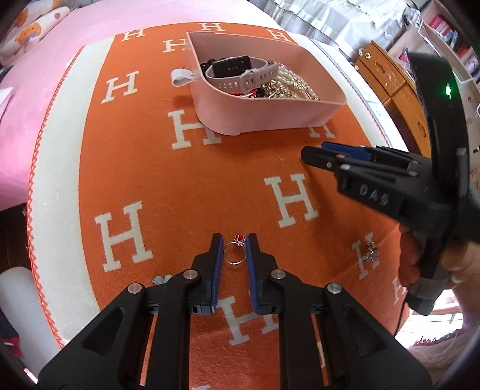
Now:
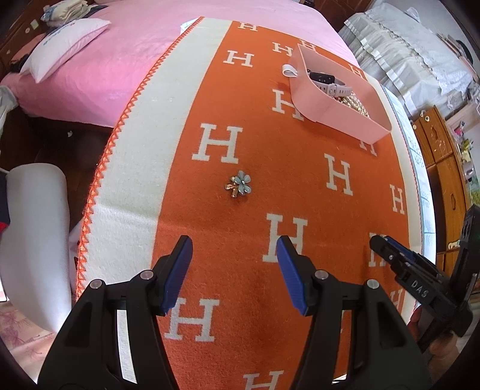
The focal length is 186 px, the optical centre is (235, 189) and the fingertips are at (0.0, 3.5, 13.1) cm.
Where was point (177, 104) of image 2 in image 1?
[65, 199]
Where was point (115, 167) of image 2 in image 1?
[52, 300]
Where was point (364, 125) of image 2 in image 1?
[308, 110]
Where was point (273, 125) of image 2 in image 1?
[180, 174]
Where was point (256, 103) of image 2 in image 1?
[150, 149]
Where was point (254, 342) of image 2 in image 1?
out of view
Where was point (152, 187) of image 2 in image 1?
[91, 316]
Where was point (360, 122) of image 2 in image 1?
[301, 110]
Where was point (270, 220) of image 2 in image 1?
[220, 307]
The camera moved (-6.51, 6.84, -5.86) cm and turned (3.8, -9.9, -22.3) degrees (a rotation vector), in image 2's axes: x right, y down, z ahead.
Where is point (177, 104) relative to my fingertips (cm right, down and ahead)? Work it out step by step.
In image 1: (65, 199)
Lens distortion: too large to triangulate
Estimated depth ~ 21.3 cm
Right of the camera ~ -7.5 cm
Down from the camera ~ -10.9 cm
Offset = (right, down, depth) - fingertips = (-7.5, -10.9, 21.3) - (0.0, 3.5, 13.1) = (-7.5, -14.4, 8.2) cm
If I closed now, would that point be between the fingertips? no
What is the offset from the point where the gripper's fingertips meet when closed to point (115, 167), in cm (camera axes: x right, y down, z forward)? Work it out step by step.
In image 1: (52, 300)
Lens distortion: too large to triangulate
Estimated depth ~ 17.3 cm
Right of the camera ~ -13.2 cm
Down from the camera ~ -2.5 cm
Offset = (right, down, depth) - fingertips = (-13.2, -2.5, 17.3) - (0.0, 3.5, 13.1) = (-13.2, -6.0, 4.2) cm
If I closed now, would that point be between the fingertips? no
